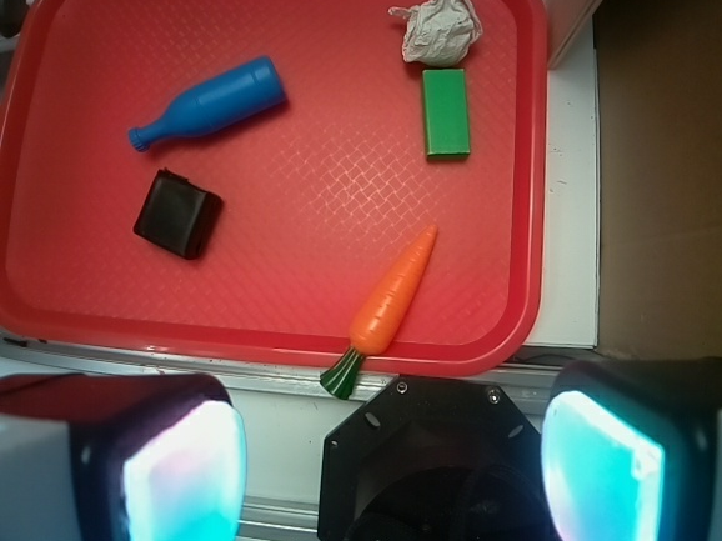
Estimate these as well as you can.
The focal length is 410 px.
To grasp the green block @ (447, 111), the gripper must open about 0.032 metres.
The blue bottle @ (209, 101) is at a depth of 0.279 metres.
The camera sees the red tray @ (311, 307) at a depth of 0.293 metres.
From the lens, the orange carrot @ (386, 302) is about 0.273 metres away.
